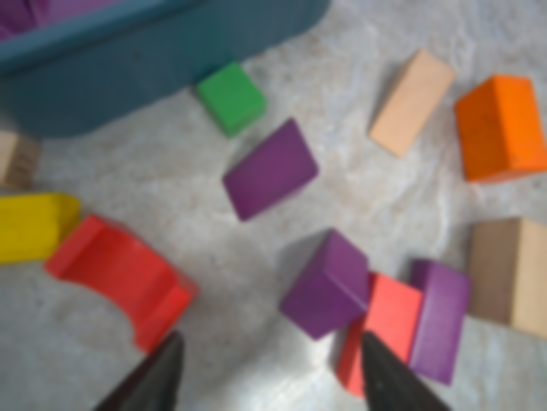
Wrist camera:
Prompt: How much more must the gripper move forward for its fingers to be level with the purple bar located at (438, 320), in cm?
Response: Counting only the direction the gripper points, the purple bar located at (438, 320) is ahead of the jaw tips by 2.7 centimeters.

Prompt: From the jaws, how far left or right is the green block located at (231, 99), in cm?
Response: With respect to the gripper tips, the lateral displacement of the green block located at (231, 99) is 2.4 centimeters left.

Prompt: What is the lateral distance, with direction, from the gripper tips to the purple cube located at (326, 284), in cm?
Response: The side offset from the fingertips to the purple cube located at (326, 284) works out to 2.6 centimeters right.

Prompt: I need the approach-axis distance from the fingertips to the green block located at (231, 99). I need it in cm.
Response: The approach depth from the fingertips to the green block located at (231, 99) is about 8.3 centimeters.

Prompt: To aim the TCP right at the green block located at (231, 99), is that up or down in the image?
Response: In the camera picture, the vertical way to aim at the green block located at (231, 99) is up.

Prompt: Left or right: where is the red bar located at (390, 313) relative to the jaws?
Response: With the gripper as reference, the red bar located at (390, 313) sits to the right.

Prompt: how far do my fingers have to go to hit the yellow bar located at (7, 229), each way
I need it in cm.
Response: In the tool frame, the yellow bar located at (7, 229) is offset from the fingertips by 12.5 centimeters left, 3.1 centimeters up and 2.9 centimeters forward.

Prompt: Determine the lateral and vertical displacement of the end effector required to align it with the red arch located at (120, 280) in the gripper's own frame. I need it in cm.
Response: To line the gripper up with the red arch located at (120, 280), it should move 7.4 centimeters left and 0.9 centimeters up.

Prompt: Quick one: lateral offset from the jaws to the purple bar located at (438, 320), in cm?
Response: Lining my fingers up with the purple bar located at (438, 320) takes a sideways move of 9.3 centimeters right.

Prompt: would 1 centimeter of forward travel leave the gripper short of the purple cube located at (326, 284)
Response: yes

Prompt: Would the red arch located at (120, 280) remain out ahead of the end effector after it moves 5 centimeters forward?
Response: no

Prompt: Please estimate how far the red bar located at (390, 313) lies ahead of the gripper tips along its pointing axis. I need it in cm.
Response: The forward distance from the fingertips along the tool axis to the red bar located at (390, 313) is 2.6 centimeters.

